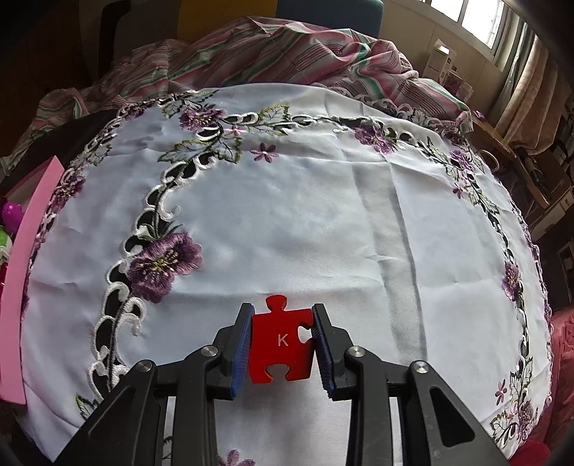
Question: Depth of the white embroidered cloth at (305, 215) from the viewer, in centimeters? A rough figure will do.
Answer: about 18 centimeters

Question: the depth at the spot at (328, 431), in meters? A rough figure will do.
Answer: about 0.10 meters

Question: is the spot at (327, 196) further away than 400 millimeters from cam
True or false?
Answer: false

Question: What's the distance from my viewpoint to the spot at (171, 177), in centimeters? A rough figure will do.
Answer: about 19 centimeters

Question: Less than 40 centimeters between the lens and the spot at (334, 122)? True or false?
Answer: true

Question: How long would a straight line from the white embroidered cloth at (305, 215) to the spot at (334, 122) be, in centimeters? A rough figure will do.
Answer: about 17 centimeters

